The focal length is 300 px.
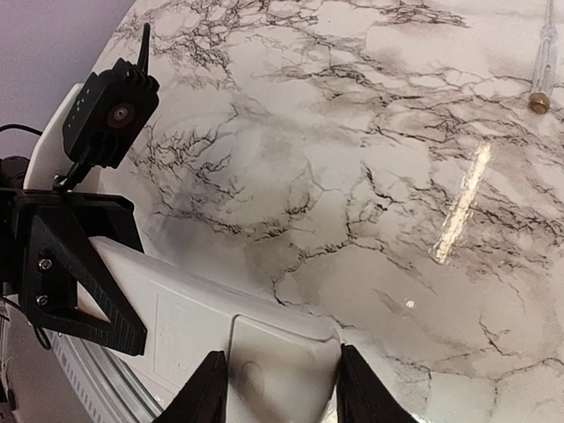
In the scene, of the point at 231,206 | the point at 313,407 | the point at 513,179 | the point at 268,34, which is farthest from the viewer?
the point at 268,34

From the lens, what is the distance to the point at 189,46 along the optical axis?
0.973 feet

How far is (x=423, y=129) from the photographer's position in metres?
0.166

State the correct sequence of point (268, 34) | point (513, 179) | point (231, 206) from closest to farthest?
point (513, 179), point (231, 206), point (268, 34)

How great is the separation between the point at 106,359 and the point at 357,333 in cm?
26.5

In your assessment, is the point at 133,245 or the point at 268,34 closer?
the point at 133,245

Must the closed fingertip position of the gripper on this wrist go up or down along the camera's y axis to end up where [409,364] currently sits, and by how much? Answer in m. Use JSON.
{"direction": "down", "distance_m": 0.035}

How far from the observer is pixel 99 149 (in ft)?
0.432

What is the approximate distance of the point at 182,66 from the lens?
29.2cm

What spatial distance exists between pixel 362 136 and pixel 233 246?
4.55 inches

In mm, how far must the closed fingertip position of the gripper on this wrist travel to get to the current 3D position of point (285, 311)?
18

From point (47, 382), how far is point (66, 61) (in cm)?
56.7

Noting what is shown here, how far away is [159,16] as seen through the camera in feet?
1.181

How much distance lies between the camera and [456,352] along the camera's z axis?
0.132m

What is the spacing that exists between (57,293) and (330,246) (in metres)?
0.156

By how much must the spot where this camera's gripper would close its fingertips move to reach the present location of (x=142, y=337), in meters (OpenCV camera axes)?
(-0.056, 0.001, 0.014)

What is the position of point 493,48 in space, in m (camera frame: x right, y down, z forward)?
(0.147, -0.108, 0.148)

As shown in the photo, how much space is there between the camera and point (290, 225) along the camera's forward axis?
0.642 feet

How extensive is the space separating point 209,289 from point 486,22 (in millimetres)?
242

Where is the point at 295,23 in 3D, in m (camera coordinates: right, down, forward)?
(0.018, -0.162, 0.231)

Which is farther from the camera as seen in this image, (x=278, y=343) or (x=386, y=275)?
(x=386, y=275)

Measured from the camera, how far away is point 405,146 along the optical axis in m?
0.169

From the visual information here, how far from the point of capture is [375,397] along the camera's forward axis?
0.203 feet

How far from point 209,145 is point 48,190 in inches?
5.37

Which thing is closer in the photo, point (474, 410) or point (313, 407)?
point (313, 407)

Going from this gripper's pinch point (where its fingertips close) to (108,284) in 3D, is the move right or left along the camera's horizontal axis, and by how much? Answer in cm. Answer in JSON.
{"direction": "left", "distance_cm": 7.3}

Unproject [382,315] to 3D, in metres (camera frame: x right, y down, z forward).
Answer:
(0.061, 0.059, 0.157)
